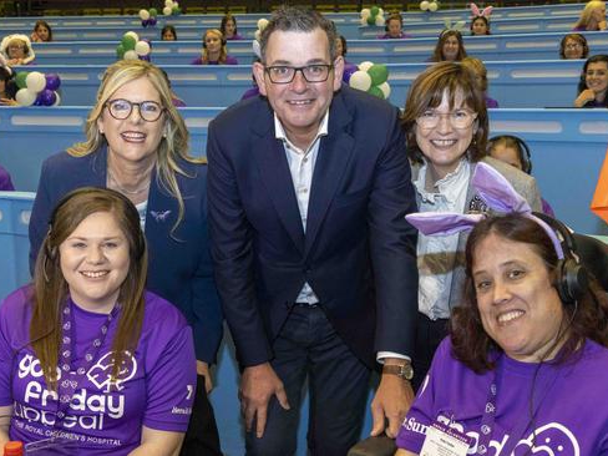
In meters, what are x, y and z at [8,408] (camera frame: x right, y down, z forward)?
(-0.68, 0.42, 1.88)

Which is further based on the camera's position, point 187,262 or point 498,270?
point 187,262

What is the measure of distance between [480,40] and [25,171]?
457cm

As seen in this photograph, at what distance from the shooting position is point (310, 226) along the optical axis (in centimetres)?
200

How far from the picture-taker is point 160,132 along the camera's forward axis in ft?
6.94

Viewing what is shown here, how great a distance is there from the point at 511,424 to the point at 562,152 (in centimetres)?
274

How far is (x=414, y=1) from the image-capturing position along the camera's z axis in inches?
618

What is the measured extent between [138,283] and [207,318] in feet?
1.17

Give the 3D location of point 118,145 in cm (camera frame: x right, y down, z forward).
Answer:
(-47, -21, 206)

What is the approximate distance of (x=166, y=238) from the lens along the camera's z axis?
2.15 meters

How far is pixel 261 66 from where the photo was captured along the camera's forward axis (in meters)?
1.89

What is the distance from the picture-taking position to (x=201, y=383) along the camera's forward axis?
2.13 metres

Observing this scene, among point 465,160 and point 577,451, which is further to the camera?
point 465,160

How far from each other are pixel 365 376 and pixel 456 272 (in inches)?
15.0

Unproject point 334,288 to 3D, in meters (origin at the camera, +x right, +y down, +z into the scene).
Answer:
(0.08, 0.15, 2.06)

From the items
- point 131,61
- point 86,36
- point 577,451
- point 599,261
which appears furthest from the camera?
point 86,36

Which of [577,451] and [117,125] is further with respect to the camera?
[117,125]

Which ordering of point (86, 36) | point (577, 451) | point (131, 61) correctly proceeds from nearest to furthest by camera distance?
1. point (577, 451)
2. point (131, 61)
3. point (86, 36)

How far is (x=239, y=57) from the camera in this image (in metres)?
8.75

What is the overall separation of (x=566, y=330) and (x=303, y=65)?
79 centimetres

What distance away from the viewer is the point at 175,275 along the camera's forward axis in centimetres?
220

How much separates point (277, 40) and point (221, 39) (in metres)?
5.54

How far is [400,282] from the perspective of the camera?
199 centimetres
